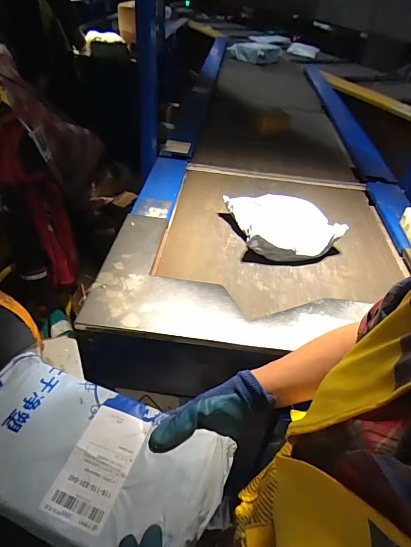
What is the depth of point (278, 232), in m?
0.918
